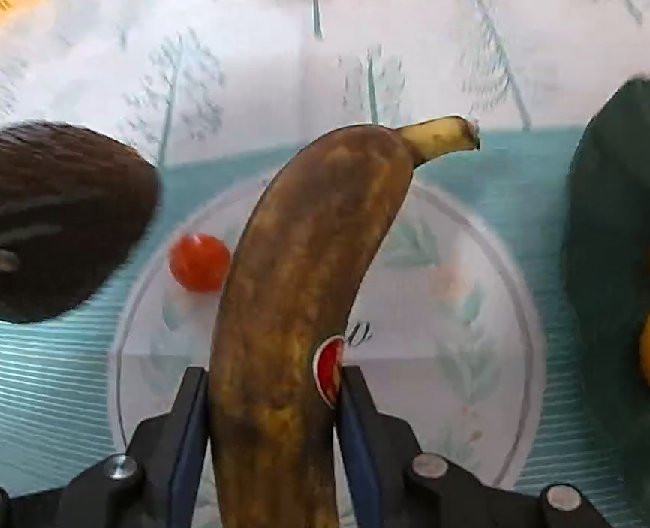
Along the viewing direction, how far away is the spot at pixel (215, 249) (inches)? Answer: 8.0 inches
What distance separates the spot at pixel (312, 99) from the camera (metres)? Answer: 0.248 metres
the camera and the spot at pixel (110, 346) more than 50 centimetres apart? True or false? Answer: False
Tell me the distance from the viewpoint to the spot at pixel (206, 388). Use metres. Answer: 0.108 metres
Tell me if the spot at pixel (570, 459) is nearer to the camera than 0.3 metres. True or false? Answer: True
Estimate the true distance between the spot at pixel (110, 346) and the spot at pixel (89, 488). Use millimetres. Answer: 169 millimetres
